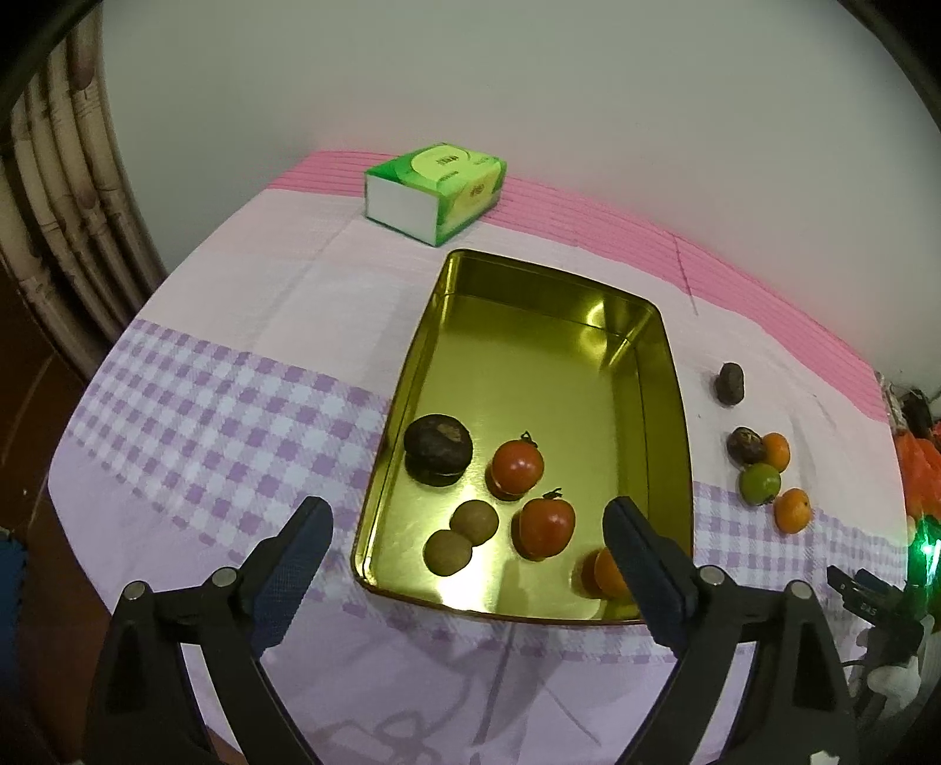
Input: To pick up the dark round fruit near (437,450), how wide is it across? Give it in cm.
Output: I'd put it at 3.8cm.
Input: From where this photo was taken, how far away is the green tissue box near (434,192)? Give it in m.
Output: 0.281m from the camera.
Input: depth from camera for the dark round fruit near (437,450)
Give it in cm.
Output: Approximately 19.1cm.
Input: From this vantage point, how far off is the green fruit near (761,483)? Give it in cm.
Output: It's about 21.3cm away.
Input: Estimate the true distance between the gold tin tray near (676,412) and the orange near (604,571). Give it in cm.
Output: I get 11.1cm.
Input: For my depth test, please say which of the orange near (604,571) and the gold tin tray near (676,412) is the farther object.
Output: The more distant is the gold tin tray.
